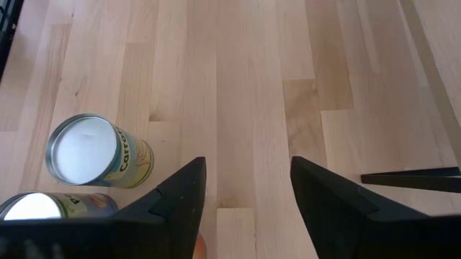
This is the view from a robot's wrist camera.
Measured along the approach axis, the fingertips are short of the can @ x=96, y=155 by 10 centimeters.
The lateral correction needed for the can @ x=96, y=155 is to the left.
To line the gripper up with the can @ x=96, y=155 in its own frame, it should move 13 centimeters to the left and 4 centimeters down.
